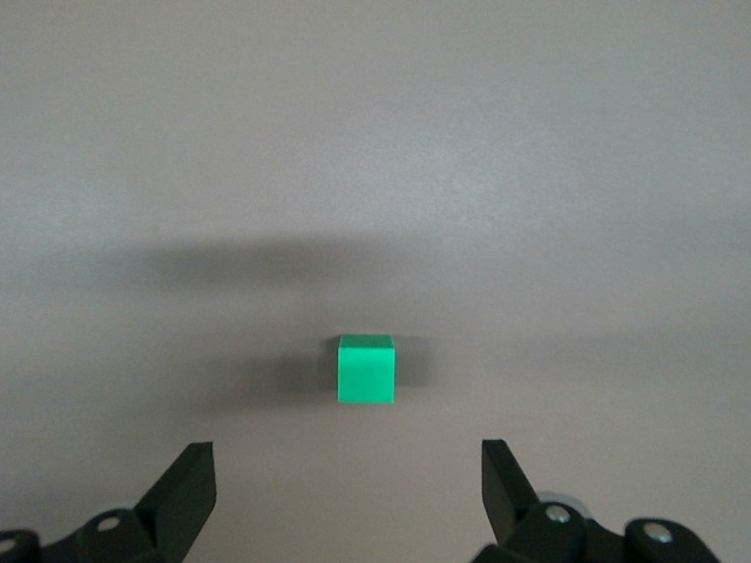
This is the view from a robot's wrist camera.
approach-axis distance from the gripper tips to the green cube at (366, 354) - 12.1 cm
